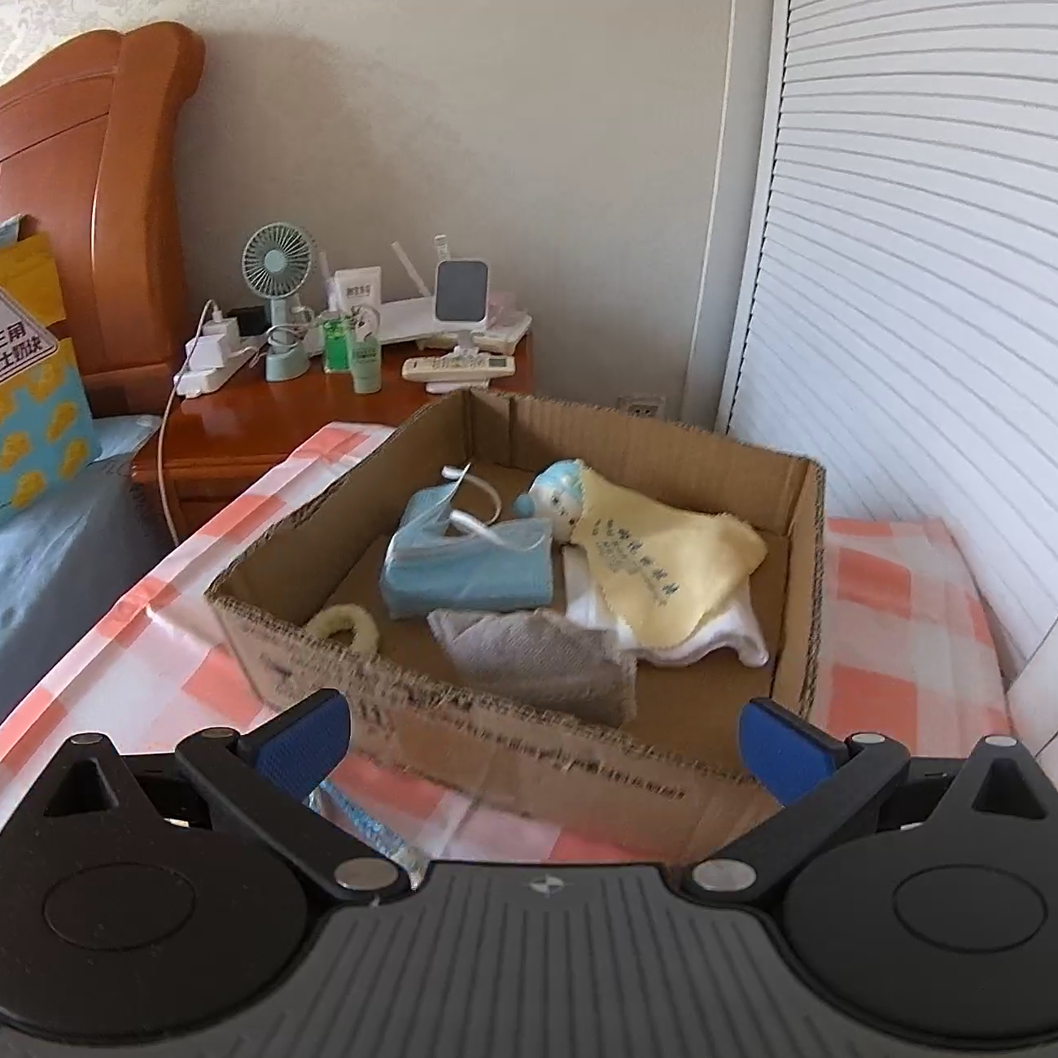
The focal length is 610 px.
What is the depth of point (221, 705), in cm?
28.1
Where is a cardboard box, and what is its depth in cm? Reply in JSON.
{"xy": [659, 788], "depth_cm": 19.1}
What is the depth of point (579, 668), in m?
0.238
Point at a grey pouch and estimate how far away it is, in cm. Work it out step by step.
Location: (537, 659)
Endpoints: (429, 624), (634, 685)
Size in pixels = √((634 − 429)² + (685 − 624)²) = 214 px
Actual size ≈ 9.2 cm
Depth = focal length × actual size / size in pixels = 610 × 9.2 / 214 = 26.2 cm
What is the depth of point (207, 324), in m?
0.694
